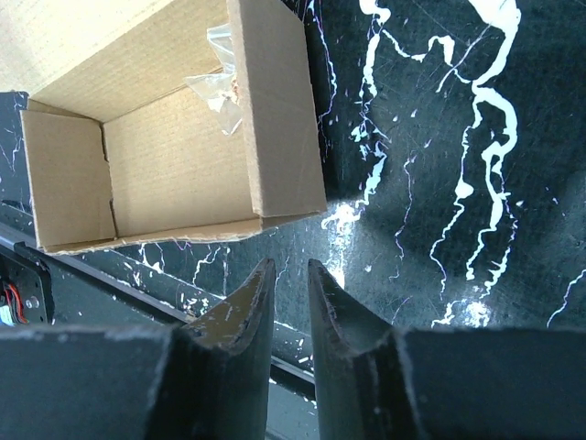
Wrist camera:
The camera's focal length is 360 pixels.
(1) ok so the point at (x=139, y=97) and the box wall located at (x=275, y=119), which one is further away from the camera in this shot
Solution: The point at (x=139, y=97)
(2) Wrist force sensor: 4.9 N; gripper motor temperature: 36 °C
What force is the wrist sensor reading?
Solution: 4.9 N
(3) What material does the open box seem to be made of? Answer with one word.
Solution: Cardboard
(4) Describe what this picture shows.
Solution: A dark gripper reaches over a black surface with white marble-like veins, where an open cardboard box holds a piece of clear crinkled plastic.
